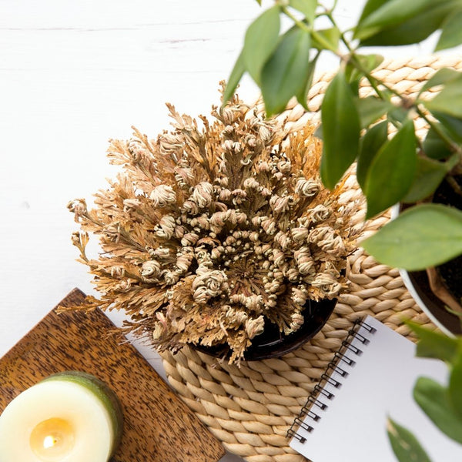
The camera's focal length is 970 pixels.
> Estimate the camera's range to the black plant pot at (279, 339). Use cm. Leave out the unit.
70.2
> In this picture, how far from the camera is the metal spiral binding at (326, 379) (cm)? Leave out the unit.
76.3
> Length of the straight line joining the green leaf at (338, 130) and the black plant pot at (279, 339) (cm)? Leave out the unit.
23.9
> How much deeper does the spot at (198, 1) sit in the image than the green leaf at (338, 130) (cm)? Leave out the unit.
39.7
> Under 130cm from the camera, the spot at (19, 324)?
yes
> Estimate the distance from the camera to the spot at (61, 266). Use cm. Leave out the unit.
90.2
> Distance of the spot at (183, 45) from the lens (cm)? Leave out the unit.
90.5
